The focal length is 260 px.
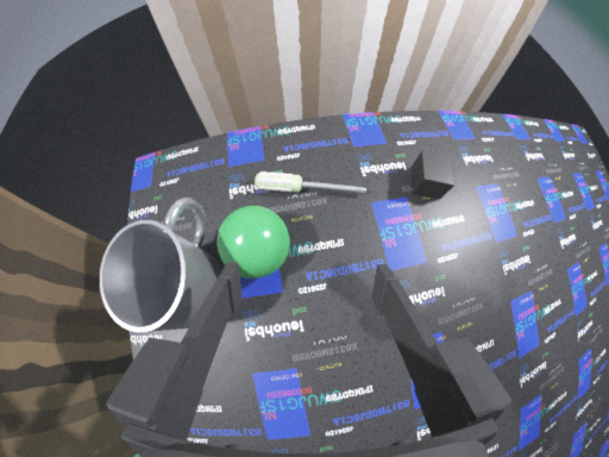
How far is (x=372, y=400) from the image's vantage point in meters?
0.211

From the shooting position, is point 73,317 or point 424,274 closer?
point 424,274

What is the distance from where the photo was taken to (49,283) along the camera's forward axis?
0.343 metres

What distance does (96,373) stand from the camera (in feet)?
1.340

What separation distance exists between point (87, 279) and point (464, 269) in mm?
777

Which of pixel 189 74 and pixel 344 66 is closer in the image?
pixel 189 74

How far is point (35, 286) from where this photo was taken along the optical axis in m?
0.300

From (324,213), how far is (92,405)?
2.232 feet

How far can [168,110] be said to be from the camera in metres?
1.422

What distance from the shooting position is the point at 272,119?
758 millimetres

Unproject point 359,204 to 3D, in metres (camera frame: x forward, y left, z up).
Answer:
(0.278, -0.061, 0.027)

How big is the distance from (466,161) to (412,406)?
1.036 feet

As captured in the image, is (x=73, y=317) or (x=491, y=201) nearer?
(x=491, y=201)

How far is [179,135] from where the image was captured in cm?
134.2

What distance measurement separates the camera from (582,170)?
301 mm

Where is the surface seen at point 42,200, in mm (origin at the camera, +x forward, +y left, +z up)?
(1250, 2091, 223)

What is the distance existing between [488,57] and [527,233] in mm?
683
